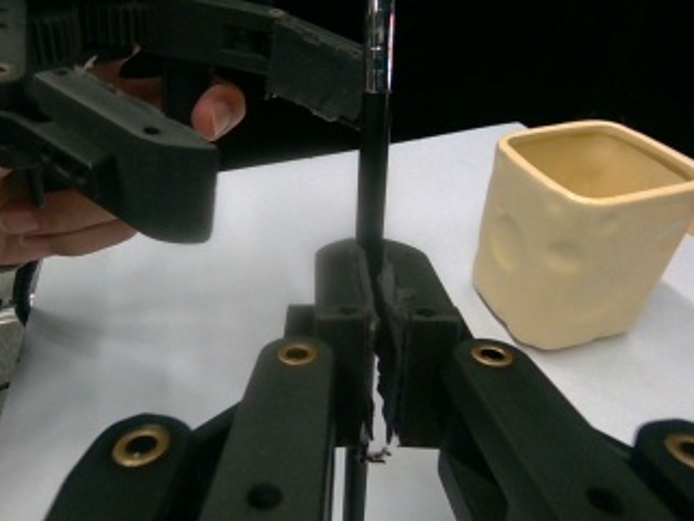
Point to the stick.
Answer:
(374, 140)

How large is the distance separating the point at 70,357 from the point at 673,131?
148.8 centimetres

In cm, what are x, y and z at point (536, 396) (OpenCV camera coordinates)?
(2.5, 1.8, 6.3)

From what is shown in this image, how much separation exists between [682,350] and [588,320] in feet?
0.231

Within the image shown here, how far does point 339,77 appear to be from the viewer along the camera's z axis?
6.03 inches

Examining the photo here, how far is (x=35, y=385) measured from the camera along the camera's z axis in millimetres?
279

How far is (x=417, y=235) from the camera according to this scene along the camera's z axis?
38.7 centimetres

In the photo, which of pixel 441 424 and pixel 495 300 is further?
pixel 495 300

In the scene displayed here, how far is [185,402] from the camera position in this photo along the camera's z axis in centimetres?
26.8

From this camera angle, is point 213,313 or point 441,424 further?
point 213,313

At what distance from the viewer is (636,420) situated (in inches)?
10.15

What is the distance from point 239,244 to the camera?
384mm

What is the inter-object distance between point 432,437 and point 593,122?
268 mm

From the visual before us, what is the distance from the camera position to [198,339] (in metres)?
0.305

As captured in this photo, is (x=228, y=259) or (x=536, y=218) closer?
(x=536, y=218)

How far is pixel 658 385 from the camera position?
0.274 meters

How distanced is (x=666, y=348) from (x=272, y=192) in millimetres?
326

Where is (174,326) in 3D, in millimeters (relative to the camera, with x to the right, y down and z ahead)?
(-117, 45, 314)
